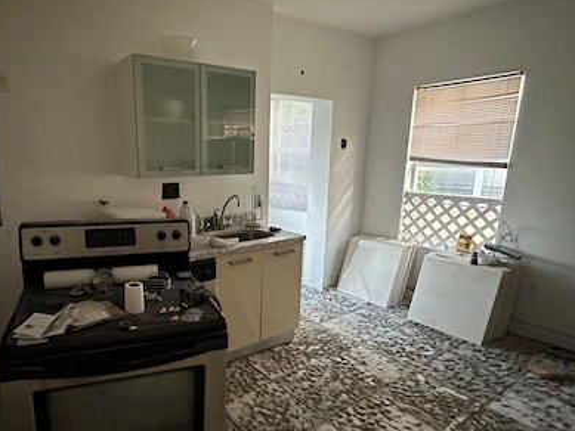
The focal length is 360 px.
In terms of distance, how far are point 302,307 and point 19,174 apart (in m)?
2.72

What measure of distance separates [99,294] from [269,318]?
5.09ft

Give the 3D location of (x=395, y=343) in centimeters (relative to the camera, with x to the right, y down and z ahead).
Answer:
(83, 105, 307)

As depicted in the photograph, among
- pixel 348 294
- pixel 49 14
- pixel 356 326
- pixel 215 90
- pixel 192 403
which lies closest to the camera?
pixel 192 403

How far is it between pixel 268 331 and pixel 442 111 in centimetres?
267

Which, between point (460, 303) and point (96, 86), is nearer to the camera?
point (96, 86)

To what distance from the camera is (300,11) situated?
3314 mm

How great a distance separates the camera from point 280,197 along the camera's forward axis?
189 inches

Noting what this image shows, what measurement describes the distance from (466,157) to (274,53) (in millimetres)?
1976

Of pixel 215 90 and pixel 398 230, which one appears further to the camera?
pixel 398 230

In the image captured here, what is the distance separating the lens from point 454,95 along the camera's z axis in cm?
377

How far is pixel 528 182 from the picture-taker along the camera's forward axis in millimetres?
3357

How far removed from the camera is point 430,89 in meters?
3.90

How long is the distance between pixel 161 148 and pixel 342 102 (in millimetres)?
2218

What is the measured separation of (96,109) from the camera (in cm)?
223

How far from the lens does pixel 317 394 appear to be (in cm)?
228

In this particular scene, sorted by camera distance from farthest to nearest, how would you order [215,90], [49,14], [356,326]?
[356,326], [215,90], [49,14]

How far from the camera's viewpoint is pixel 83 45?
2.15 meters

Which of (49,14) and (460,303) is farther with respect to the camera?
(460,303)

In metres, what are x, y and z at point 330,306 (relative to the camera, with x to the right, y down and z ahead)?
(0.39, 0.94, 3.75)

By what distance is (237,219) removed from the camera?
10.1 feet

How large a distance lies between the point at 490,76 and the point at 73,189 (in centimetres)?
345

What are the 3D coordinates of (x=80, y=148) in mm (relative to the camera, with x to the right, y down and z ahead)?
(-1347, -432, 2184)
